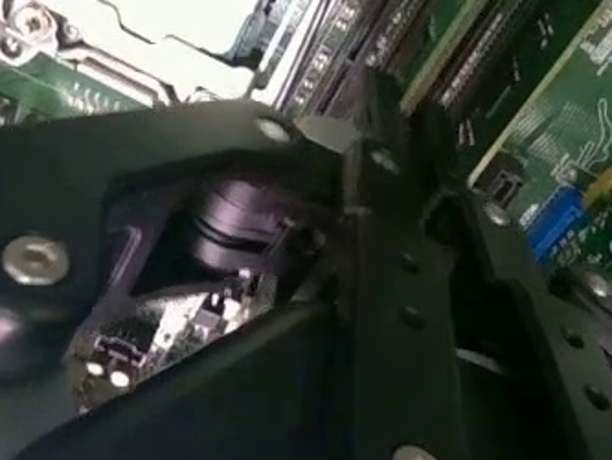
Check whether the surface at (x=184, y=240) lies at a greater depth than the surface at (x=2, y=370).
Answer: yes
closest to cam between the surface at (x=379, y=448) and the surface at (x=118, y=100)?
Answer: the surface at (x=379, y=448)
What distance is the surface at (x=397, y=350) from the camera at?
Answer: ~7.8 centimeters
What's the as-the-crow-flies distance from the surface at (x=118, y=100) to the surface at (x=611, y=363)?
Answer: ~13.4 centimeters
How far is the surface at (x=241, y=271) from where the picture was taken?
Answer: ~11.1 centimeters
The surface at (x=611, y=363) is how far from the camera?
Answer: ~10.9 centimeters
